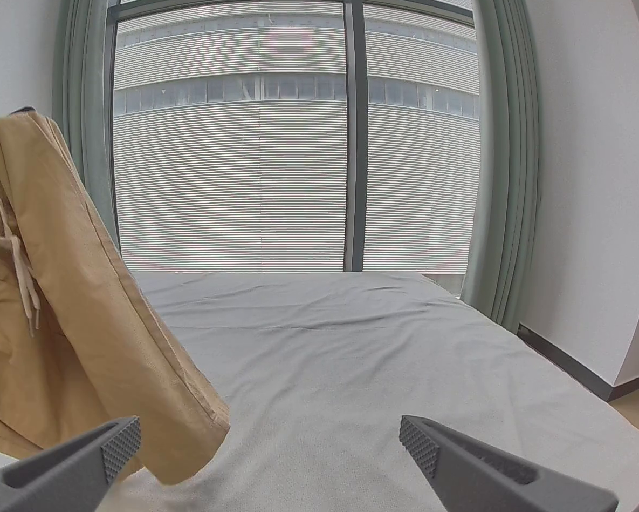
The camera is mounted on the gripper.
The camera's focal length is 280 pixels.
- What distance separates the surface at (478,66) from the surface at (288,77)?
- ~3.6 feet
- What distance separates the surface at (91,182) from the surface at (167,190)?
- ~1.4 feet
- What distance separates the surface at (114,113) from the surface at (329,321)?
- ~5.5 feet
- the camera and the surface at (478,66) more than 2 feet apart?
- yep
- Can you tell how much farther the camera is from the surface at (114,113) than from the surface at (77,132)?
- ~0.6 feet
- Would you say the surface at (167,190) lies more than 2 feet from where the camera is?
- yep
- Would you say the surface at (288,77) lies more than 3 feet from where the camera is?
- yep
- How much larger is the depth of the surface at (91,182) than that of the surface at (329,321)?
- ~1.0 feet
